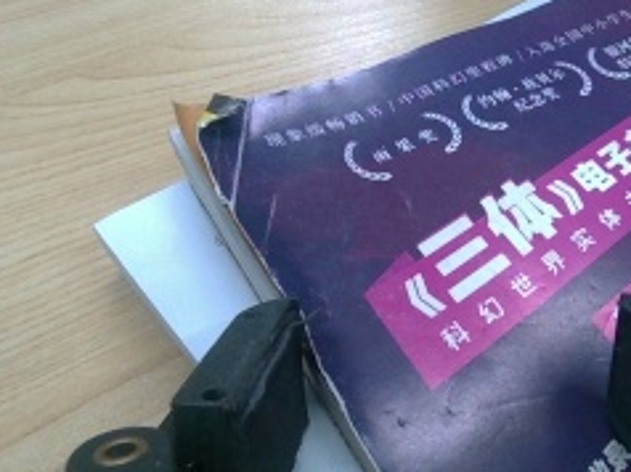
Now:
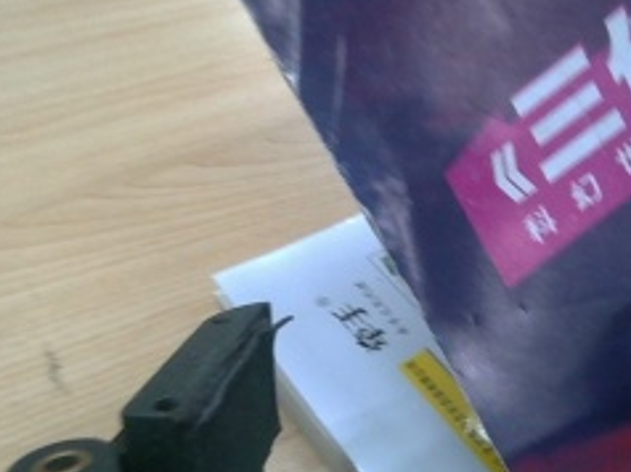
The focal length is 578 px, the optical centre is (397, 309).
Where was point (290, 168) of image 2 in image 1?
[198, 78]
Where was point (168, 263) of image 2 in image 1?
[49, 195]
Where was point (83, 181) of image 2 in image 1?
out of view
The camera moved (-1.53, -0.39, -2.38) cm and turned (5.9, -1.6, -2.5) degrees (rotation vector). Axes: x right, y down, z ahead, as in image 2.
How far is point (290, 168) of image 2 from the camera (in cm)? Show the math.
Match in image 1: (198, 78)
Lens distortion: small
With the camera's turn undone = (198, 78) rotated by (-5.9, 1.6, 2.5) degrees = (231, 139)
Parallax in x = 231 − 290 = -59 px
Pixels from centre = 231 − 397 = -166 px
Depth = (focal length × move right − pixels from centre × move ahead) ÷ parallax = (578 × (-1.53) − (-166) × (-2.38)) ÷ (-59) = (-884.34 − 395.08) ÷ (-59) = -1279.42 ÷ (-59) = 21.7 cm
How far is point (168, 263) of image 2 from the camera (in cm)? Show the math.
Match in image 1: (49, 195)
Lens distortion: small
With the camera's turn undone = (49, 195) rotated by (-5.9, 1.6, 2.5) degrees = (80, 243)
Parallax in x = 80 − 168 = -88 px
Pixels from centre = 80 − 397 = -317 px
Depth = (focal length × move right − pixels from centre × move ahead) ÷ parallax = (578 × (-1.53) − (-317) × (-2.38)) ÷ (-88) = (-884.34 − 754.46) ÷ (-88) = -1638.8 ÷ (-88) = 18.6 cm
